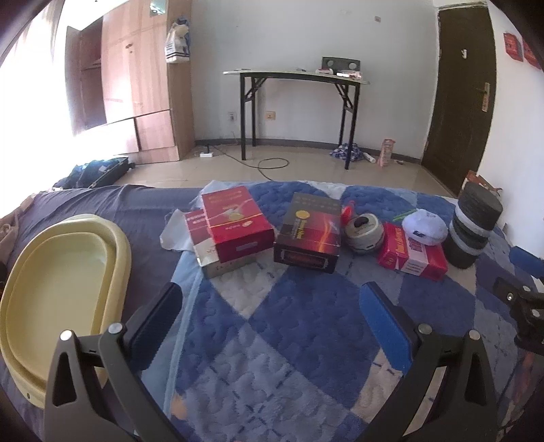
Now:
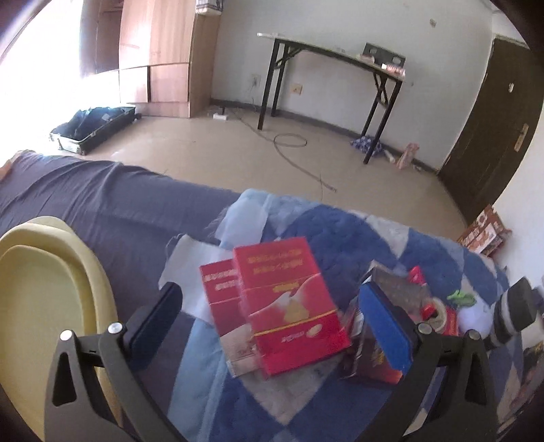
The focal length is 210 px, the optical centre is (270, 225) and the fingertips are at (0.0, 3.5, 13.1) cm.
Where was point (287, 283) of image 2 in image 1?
[231, 205]
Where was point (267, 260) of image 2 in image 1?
[220, 197]
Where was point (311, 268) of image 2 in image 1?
[247, 197]
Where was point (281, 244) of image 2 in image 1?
[228, 190]
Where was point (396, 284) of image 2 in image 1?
[312, 199]
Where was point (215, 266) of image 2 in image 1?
[193, 213]
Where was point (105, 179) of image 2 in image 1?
[119, 193]
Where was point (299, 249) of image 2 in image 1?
[240, 190]
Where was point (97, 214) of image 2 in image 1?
[116, 212]
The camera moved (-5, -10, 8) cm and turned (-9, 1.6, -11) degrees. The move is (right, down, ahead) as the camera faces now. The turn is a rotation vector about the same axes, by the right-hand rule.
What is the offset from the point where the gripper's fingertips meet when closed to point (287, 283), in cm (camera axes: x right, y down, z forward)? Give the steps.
Match in image 1: (231, 205)
Lens distortion: small
Corrected for the turn = (231, 205) rotated by (9, -1.6, 11) degrees = (232, 163)
Parallax in y = 163 − 283 = -120 px
Pixels from centre = 163 − 225 = -62 px
Depth = (focal length × move down − pixels from centre × move ahead) / parallax = (210 × (-10) − (-62) × 8) / (-120) = (-2100 − (-496)) / (-120) = -1604 / (-120) = 13.4 cm
Right of the camera = (x − centre x) × depth / focal length = (287 − 270) × 13.4 / 210 = 1.1 cm
Down from the camera = (y − centre y) × depth / focal length = (283 − 225) × 13.4 / 210 = 3.7 cm
Offset = (right, down, depth) − fingertips = (1.1, 3.7, 13.4) − (0.0, 3.5, 13.1) = (1.1, 0.2, 0.3) cm
Between the fingers? yes
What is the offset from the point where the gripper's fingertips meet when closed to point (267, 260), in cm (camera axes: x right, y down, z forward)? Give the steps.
Match in image 1: (220, 197)
Lens distortion: small
Corrected for the turn = (220, 197) rotated by (9, -1.6, 11) degrees = (222, 152)
Parallax in y = 152 − 260 = -108 px
Pixels from centre = 152 − 225 = -73 px
Depth = (focal length × move down − pixels from centre × move ahead) / parallax = (210 × (-10) − (-73) × 8) / (-108) = (-2100 − (-584)) / (-108) = -1516 / (-108) = 14.0 cm
Right of the camera = (x − centre x) × depth / focal length = (267 − 270) × 14.0 / 210 = -0.2 cm
Down from the camera = (y − centre y) × depth / focal length = (260 − 225) × 14.0 / 210 = 2.3 cm
Offset = (right, down, depth) − fingertips = (-0.2, 2.3, 14.0) − (0.0, 3.5, 13.1) = (-0.2, -1.2, 0.9) cm
Between the fingers? maybe
